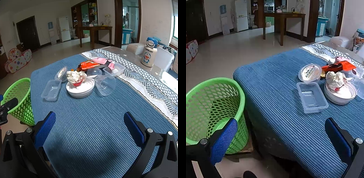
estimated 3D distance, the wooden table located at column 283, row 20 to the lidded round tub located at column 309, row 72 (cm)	222.2
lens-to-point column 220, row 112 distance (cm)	46.3
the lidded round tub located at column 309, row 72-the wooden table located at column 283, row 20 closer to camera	lidded round tub
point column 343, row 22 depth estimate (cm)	153.8
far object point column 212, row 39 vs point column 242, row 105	point column 212, row 39
